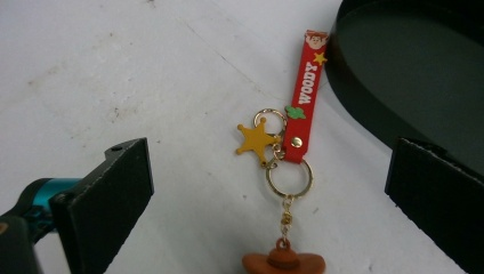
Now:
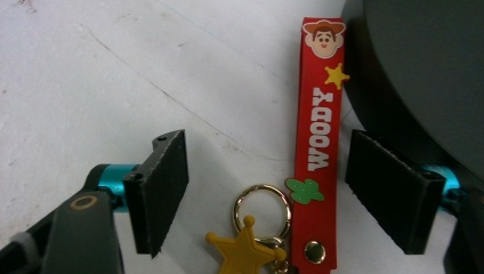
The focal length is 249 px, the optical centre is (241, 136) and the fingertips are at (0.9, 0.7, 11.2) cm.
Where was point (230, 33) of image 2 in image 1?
[264, 34]
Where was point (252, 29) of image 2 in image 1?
[277, 33]
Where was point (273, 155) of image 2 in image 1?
[280, 96]
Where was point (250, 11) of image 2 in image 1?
[277, 24]
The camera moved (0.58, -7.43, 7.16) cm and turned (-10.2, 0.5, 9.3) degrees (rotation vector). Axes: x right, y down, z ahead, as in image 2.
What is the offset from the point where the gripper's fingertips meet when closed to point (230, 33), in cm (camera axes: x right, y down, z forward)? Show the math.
Match in image 1: (264, 34)
Lens distortion: small
With the camera's turn undone = (264, 34) rotated by (10.2, -0.5, -9.3) degrees = (242, -25)
Disparity in y = -25 - 33 = -58 px
Pixels from centre = -25 - 136 = -161 px
Depth = (focal length * move down - pixels from centre * move ahead) / disparity = (249 * (-7.43) - (-161) * 7.16) / (-58) = (-1850.07 - (-1152.76)) / (-58) = -697.31 / (-58) = 12.0 cm
Right of the camera = (x - centre x) * depth / focal length = (230 - 241) * 12.0 / 249 = -0.5 cm
Down from the camera = (y - centre y) * depth / focal length = (33 - 136) * 12.0 / 249 = -5.0 cm
From the fingertips = (right, down, depth) - fingertips = (-0.5, -5.0, 12.0) - (0.9, 0.7, 11.2) = (-1.4, -5.7, 0.8) cm
Between the fingers? no
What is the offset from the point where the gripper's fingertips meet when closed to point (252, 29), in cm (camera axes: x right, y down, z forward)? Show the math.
Match in image 1: (277, 33)
Lens distortion: small
With the camera's turn undone = (277, 33) rotated by (10.2, -0.5, -9.3) degrees = (256, -28)
Disparity in y = -28 - 29 = -57 px
Pixels from centre = -28 - 136 = -164 px
Depth = (focal length * move down - pixels from centre * move ahead) / disparity = (249 * (-7.43) - (-164) * 7.16) / (-57) = (-1850.07 - (-1174.24)) / (-57) = -675.83 / (-57) = 11.9 cm
Right of the camera = (x - centre x) * depth / focal length = (252 - 241) * 11.9 / 249 = 0.5 cm
Down from the camera = (y - centre y) * depth / focal length = (29 - 136) * 11.9 / 249 = -5.1 cm
From the fingertips = (right, down, depth) - fingertips = (0.5, -5.1, 11.9) - (0.9, 0.7, 11.2) = (-0.4, -5.8, 0.7) cm
Between the fingers? no
